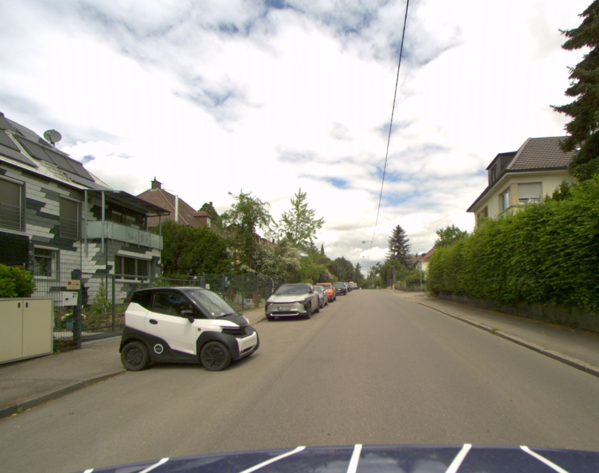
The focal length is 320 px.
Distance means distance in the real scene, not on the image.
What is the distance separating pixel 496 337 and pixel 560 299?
1.92 metres

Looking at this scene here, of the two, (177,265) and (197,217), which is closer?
(177,265)

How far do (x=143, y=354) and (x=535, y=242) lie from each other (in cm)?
986

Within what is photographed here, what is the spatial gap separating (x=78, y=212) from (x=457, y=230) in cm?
2763

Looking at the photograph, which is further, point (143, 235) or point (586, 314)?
point (143, 235)

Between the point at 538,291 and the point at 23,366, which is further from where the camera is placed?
the point at 538,291

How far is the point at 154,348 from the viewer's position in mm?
6184

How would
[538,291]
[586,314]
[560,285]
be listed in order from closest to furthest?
[586,314]
[560,285]
[538,291]

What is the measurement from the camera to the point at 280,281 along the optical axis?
970 inches

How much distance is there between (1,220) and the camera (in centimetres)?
1658

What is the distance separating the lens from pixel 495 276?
34.6 feet

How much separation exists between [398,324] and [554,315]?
5416mm

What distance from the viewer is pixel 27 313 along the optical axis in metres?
7.06

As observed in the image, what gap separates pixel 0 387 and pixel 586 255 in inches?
444

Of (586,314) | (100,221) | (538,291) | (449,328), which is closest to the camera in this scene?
(586,314)

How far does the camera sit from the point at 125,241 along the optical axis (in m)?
20.9

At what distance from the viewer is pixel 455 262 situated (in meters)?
15.7

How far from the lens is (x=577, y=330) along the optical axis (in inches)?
272

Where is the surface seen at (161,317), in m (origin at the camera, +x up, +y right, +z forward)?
(-1.70, -2.71, 7.03)

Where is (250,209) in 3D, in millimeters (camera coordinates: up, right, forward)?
(1789, -3280, 25478)

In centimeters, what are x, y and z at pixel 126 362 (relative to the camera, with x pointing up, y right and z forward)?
(-236, -308, 635)

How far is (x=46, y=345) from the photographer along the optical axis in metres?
7.27

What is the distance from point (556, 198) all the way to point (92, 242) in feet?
78.6
